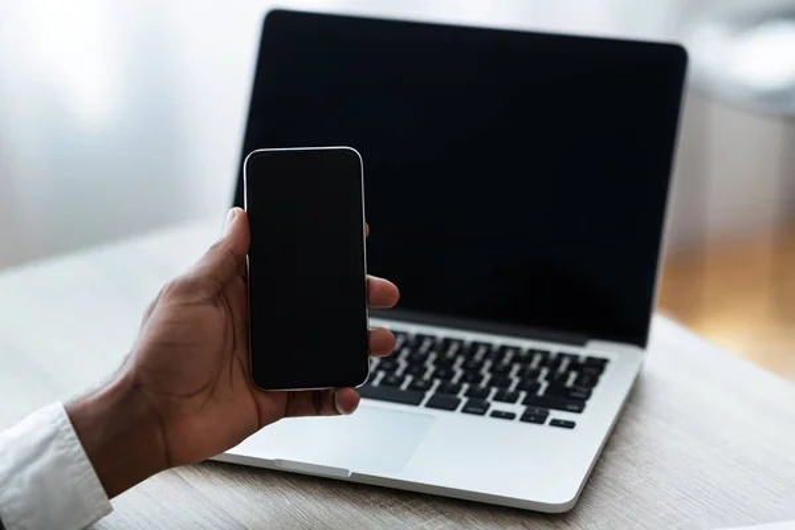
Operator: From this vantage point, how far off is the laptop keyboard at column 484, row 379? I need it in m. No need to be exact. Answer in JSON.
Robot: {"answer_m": 1.13}
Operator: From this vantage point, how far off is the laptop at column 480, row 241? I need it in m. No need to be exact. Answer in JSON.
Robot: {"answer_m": 1.23}
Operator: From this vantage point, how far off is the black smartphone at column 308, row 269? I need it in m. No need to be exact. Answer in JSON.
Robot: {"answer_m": 1.02}
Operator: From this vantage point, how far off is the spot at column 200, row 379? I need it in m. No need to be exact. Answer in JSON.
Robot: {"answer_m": 1.00}
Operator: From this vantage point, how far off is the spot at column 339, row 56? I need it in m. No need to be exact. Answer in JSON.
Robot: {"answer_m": 1.25}
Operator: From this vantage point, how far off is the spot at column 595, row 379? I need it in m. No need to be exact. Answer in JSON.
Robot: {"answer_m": 1.13}
